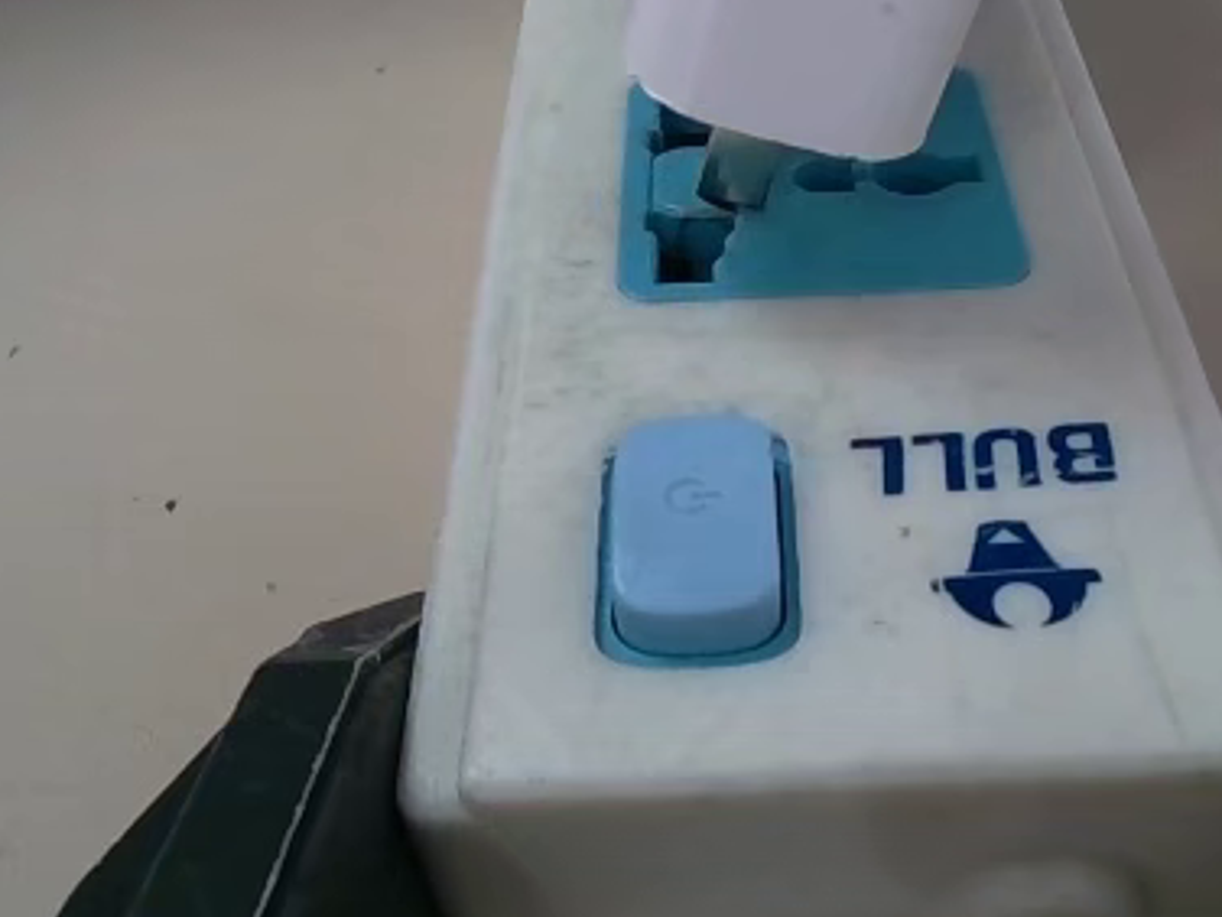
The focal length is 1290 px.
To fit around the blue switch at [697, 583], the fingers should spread 1.1 cm.
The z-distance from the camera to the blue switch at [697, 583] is 7.5 cm.
